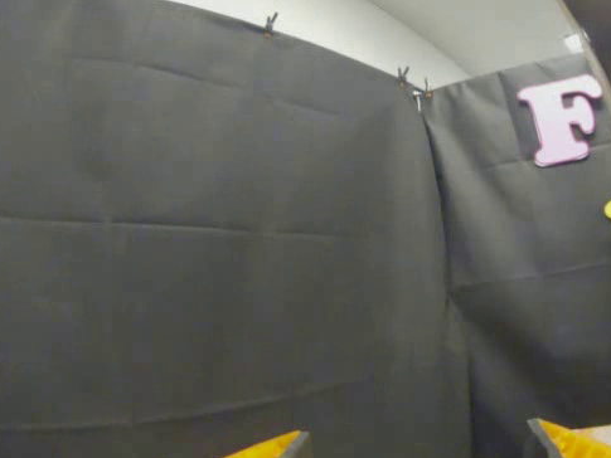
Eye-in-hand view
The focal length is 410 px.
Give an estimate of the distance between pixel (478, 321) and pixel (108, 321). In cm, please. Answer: Approximately 103.9 cm.
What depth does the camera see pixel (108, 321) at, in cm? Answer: Approximately 67.8 cm.
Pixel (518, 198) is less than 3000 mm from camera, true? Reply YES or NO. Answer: YES.
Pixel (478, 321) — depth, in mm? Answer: Approximately 1153 mm.
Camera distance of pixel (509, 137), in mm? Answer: Approximately 1252 mm.
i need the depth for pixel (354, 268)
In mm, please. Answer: Approximately 1031 mm.
